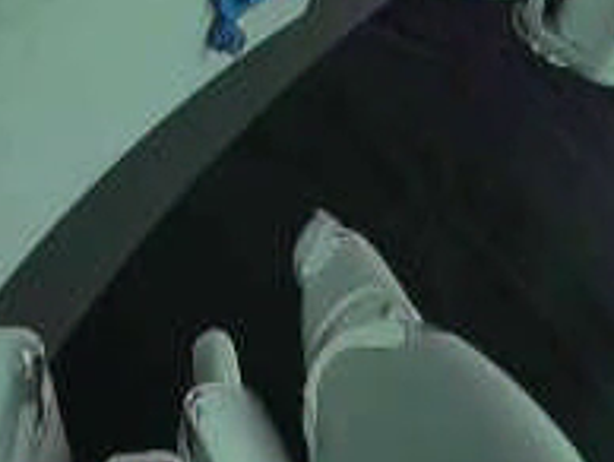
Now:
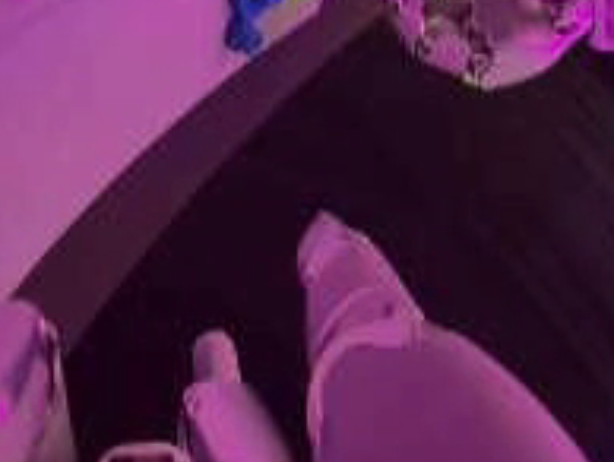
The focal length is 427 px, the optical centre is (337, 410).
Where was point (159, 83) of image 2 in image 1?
[140, 84]
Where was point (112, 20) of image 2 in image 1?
[89, 22]
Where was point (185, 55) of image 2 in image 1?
[165, 56]
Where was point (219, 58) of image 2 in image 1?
[202, 59]
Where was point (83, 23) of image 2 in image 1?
[60, 25]
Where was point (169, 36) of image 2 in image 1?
[149, 37]
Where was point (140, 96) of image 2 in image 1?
[121, 97]
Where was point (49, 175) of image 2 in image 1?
[28, 177]
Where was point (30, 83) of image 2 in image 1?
[6, 86]
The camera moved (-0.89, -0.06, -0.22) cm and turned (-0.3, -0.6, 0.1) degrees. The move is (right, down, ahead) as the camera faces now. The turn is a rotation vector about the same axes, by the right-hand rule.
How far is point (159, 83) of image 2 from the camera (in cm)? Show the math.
Same point in image 1: (140, 84)
Lens distortion: too large to triangulate
Estimated depth ≈ 20.0 cm
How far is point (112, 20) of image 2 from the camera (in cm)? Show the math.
Same point in image 1: (89, 22)
Lens distortion: too large to triangulate
Estimated depth ≈ 13.6 cm
